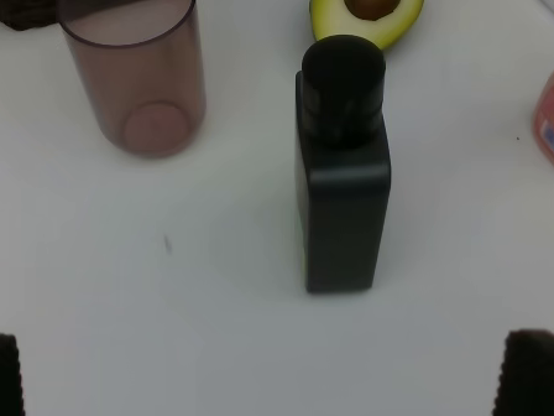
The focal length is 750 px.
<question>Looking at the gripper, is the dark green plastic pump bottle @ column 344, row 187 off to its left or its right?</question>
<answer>right</answer>
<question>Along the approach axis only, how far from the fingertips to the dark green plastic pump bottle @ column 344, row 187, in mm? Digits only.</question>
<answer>167</answer>
